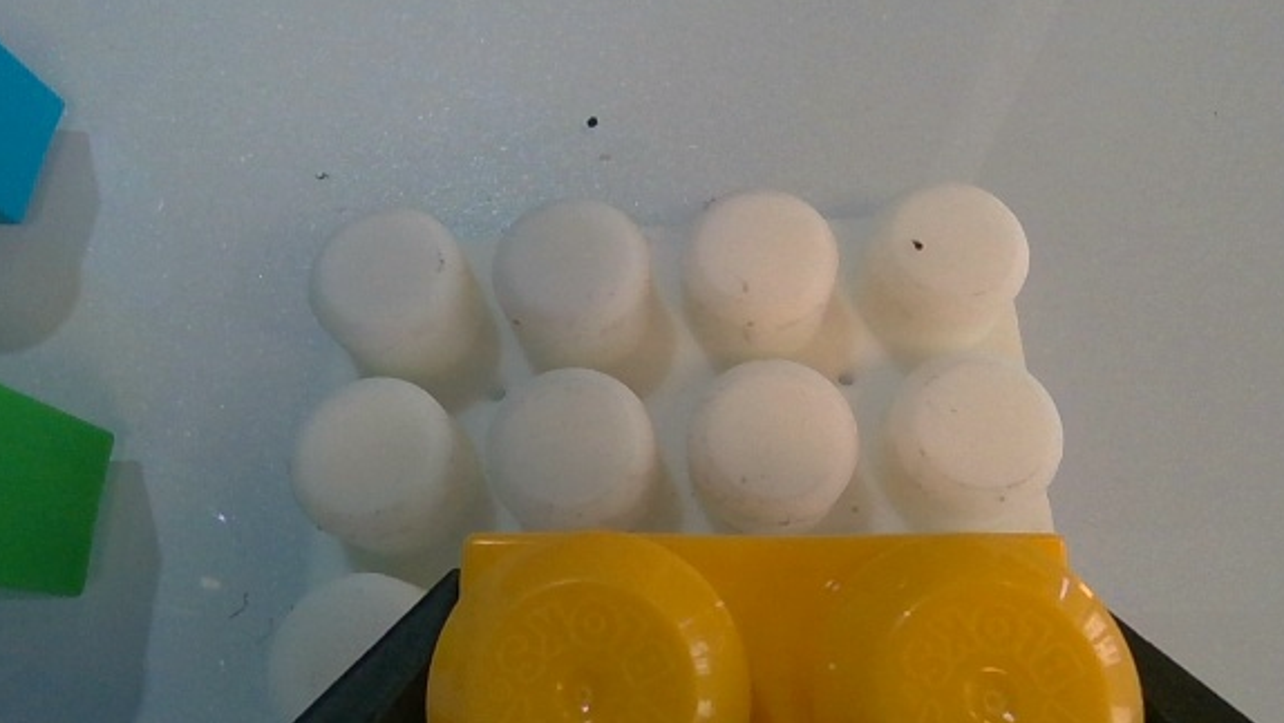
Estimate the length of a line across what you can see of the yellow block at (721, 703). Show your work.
True size ≈ 5.7 cm
Edges: (428, 702), (1141, 705)
Apparent size = sqrt((1141 - 428)^2 + (705 - 702)^2) = 713 px
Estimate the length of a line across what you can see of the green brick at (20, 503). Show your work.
True size ≈ 3.0 cm
Edges: (8, 587), (35, 401)
Apparent size = sqrt((35 - 8)^2 + (587 - 401)^2) = 188 px
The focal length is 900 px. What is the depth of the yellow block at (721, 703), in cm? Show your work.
Depth = focal length * true size / apparent size = 900 * 5.7 / 713 = 7.2 cm
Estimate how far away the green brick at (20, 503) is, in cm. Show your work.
Depth = focal length * true size / apparent size = 900 * 3.0 / 188 = 14.4 cm
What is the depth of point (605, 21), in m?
0.198
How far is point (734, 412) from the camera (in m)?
0.140
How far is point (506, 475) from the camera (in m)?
0.139
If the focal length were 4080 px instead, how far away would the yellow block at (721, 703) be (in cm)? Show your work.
Depth = focal length * true size / apparent size = 4080 * 5.7 / 713 = 32.6 cm
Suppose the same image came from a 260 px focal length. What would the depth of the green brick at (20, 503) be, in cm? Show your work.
Depth = focal length * true size / apparent size = 260 * 3.0 / 188 = 4.1 cm
